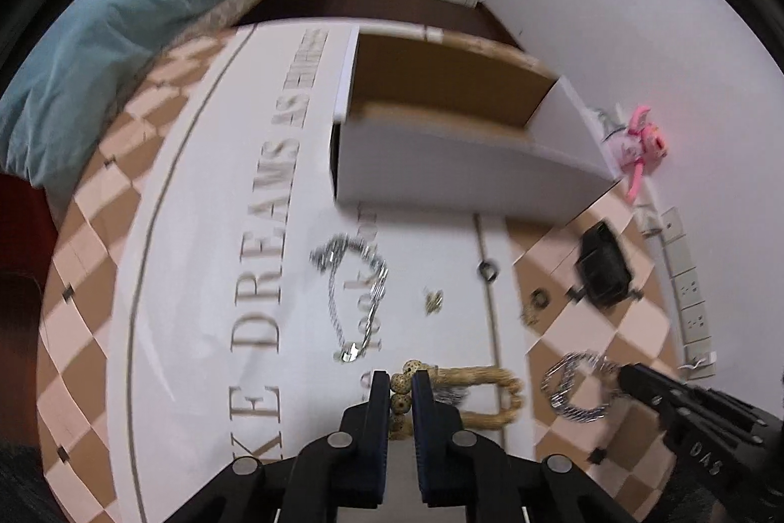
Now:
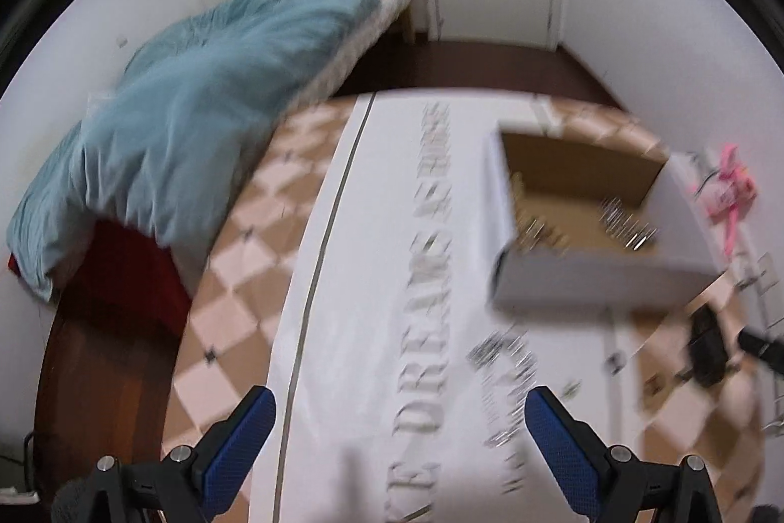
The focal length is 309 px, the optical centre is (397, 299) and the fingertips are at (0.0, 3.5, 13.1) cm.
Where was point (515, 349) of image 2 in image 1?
[364, 251]
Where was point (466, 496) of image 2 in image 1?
[316, 423]
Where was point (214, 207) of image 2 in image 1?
[83, 140]
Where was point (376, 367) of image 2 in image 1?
[216, 276]
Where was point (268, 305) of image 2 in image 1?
[117, 228]
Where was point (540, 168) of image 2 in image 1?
[405, 73]
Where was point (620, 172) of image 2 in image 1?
[501, 86]
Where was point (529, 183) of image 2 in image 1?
[393, 92]
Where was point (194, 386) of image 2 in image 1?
[55, 329]
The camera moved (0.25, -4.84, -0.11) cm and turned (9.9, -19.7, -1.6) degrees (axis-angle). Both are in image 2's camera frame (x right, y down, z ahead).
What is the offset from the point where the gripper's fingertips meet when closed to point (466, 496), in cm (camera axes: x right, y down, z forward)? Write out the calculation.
Match in image 1: (316, 423)
Lens distortion: too large to triangulate
Depth by eye ≈ 15.2 cm
Right of the camera ≈ 4.1 cm
Down from the camera ≈ 11.7 cm
From the fingertips = (right, down, depth) - fingertips = (4.1, 11.7, 15.2) - (0.0, 3.5, 13.1) = (4.1, 8.2, 2.1) cm
Between the fingers? no
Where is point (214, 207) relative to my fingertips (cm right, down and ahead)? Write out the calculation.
Match in image 1: (83, 140)
Lens distortion: too large to triangulate
Depth by eye ≈ 26.1 cm
Right of the camera ≈ -18.5 cm
Down from the camera ≈ -9.2 cm
From the fingertips = (right, down, depth) - fingertips = (-18.5, -9.2, 26.1) - (0.0, 3.5, 13.1) = (-18.5, -12.7, 13.0) cm
Between the fingers? no
